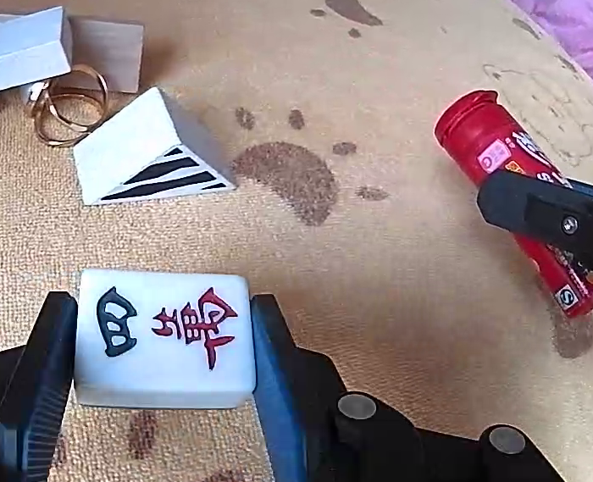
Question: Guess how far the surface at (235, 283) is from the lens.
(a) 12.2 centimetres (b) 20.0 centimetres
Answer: a

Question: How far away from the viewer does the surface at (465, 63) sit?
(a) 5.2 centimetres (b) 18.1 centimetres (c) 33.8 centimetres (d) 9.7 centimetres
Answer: c

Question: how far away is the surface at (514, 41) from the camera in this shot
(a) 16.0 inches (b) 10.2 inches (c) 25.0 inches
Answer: a

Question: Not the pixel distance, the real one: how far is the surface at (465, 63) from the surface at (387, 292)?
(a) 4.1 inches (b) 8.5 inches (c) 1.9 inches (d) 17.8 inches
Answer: b

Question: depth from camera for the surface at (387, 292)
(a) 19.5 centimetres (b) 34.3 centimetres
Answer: a

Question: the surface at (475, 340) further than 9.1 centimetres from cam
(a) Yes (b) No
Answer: a

